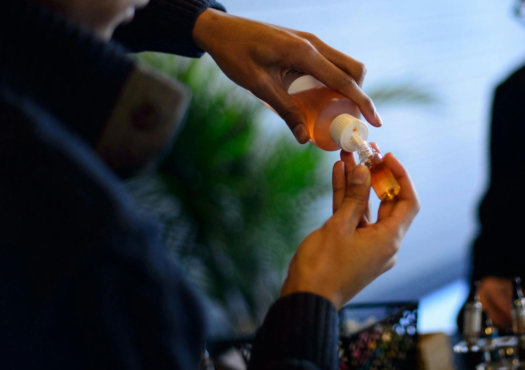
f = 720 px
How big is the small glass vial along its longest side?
6.2 centimeters, roughly.
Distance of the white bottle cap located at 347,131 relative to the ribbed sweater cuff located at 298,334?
Just about 18.5 centimeters.
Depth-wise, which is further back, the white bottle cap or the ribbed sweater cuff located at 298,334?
The farther one is the white bottle cap.
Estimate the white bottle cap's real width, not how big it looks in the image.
Looks like 3.0 centimeters.
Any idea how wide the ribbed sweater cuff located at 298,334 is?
roughly 6.1 centimeters
